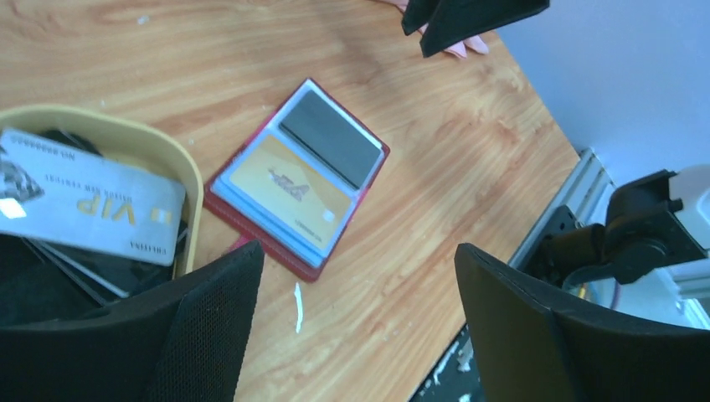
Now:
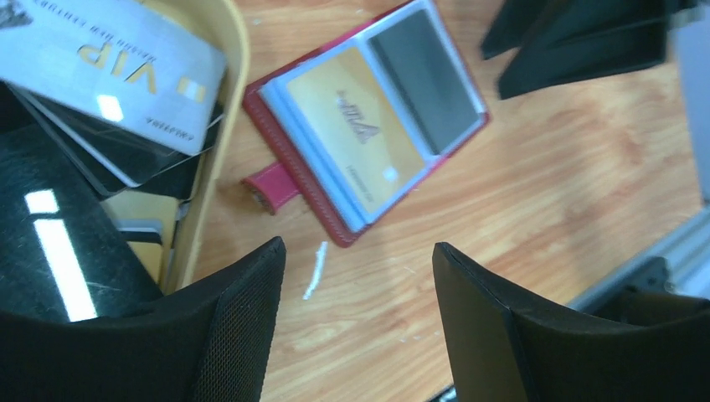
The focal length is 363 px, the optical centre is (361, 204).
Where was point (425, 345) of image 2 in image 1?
[404, 336]
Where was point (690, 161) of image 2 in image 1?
[555, 127]
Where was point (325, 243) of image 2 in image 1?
[297, 284]
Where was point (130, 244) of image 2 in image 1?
hidden
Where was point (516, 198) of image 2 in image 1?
[432, 200]
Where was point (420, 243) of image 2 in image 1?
[372, 258]
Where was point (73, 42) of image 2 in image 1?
[73, 199]
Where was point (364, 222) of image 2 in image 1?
[321, 257]
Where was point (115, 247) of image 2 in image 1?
hidden
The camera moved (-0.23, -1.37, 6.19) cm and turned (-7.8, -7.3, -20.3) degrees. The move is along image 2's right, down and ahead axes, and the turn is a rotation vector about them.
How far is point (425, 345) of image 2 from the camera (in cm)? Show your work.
Match in image 1: (404, 336)
Lens distortion: small
Without the rotation = (404, 336) rotated by (7.8, 7.3, 20.3) degrees = (409, 299)
Shift in y = 299 - 345 = -46 px
Pixels from centre = 299 - 204 = 95 px
Depth = (focal length × move down - pixels from centre × move ahead) / shift = (363 × (-1.37) - 95 × 6.19) / (-46) = (-497.31 - 588.05) / (-46) = -1085.36 / (-46) = 23.6 cm
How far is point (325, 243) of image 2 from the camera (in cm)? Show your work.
Match in image 1: (297, 284)
Lens distortion: small
Without the rotation = (297, 284) rotated by (7.8, 7.3, 20.3) degrees = (329, 215)
Shift in y = 215 - 243 = -28 px
Pixels from centre = 215 - 204 = 11 px
Depth = (focal length × move down - pixels from centre × move ahead) / shift = (363 × (-1.37) - 11 × 6.19) / (-28) = (-497.31 - 68.09) / (-28) = -565.4 / (-28) = 20.2 cm
